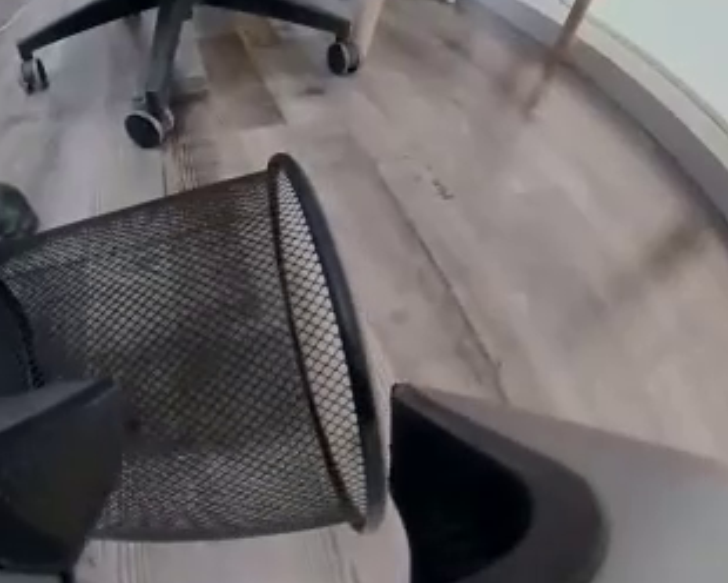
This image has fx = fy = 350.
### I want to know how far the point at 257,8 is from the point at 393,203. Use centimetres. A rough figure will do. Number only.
46

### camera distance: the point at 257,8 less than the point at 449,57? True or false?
True

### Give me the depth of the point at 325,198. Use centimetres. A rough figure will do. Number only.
45

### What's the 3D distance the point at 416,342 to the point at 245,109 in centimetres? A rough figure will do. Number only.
44

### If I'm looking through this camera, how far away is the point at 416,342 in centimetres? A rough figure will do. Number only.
39

